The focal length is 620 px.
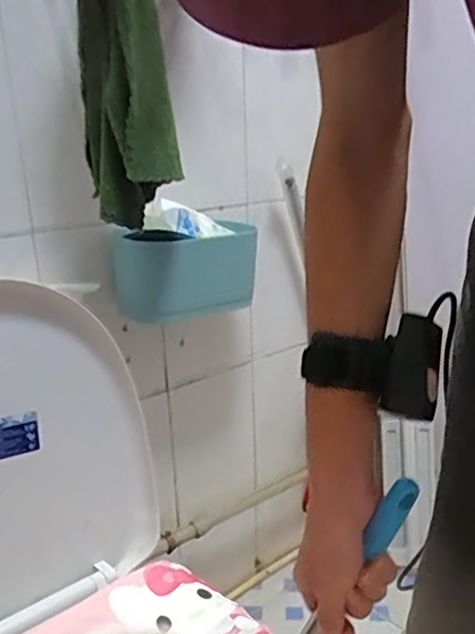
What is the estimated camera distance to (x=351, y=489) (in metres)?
0.423

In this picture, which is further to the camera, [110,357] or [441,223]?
[110,357]

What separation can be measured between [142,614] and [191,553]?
436mm

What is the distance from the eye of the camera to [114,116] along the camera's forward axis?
2.404ft

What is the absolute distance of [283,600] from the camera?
1.343m

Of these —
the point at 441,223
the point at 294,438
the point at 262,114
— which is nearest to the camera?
the point at 441,223

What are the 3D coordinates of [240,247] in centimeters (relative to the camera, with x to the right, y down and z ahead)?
(0.4, -10.6, 98.4)

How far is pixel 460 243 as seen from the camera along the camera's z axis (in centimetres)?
64.3

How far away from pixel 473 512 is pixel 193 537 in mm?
701

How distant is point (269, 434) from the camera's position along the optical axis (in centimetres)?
129.9

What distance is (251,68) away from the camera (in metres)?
1.095

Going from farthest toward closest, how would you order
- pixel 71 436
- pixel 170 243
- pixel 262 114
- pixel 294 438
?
1. pixel 294 438
2. pixel 262 114
3. pixel 170 243
4. pixel 71 436

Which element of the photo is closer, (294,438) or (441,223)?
(441,223)

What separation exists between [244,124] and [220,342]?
1.300 feet

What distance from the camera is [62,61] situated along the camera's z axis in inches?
36.10

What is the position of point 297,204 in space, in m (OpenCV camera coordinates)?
(0.112, -0.208, 1.188)

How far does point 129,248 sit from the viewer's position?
945mm

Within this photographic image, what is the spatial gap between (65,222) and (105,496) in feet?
1.351

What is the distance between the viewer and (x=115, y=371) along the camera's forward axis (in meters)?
0.814

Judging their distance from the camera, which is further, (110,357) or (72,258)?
(72,258)

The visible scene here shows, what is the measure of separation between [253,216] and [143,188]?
46.4cm

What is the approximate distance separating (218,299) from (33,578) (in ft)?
1.567

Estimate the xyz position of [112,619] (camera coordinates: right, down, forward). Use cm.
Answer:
(-15.1, 36.7, 72.6)
